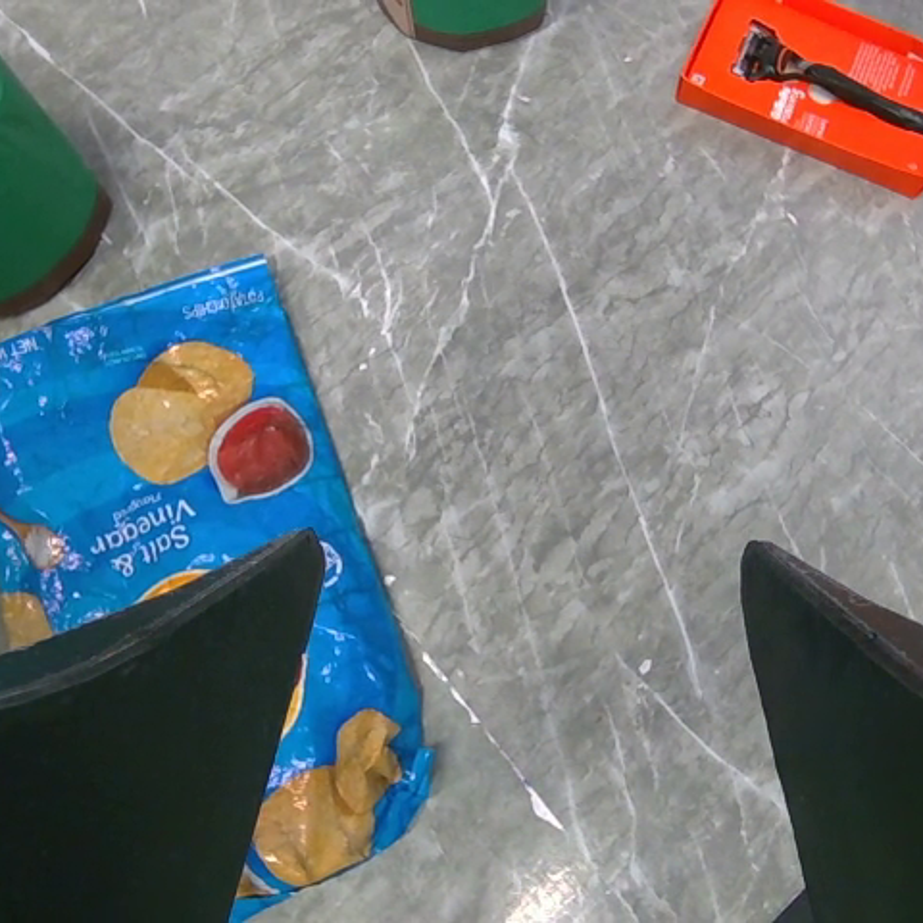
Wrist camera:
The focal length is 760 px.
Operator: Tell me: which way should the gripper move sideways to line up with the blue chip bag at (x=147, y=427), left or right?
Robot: left
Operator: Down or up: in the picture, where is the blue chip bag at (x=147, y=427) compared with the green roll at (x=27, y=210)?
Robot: down
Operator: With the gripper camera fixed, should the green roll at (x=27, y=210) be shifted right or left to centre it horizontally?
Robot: right
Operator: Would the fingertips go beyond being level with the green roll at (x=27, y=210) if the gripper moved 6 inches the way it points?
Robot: no
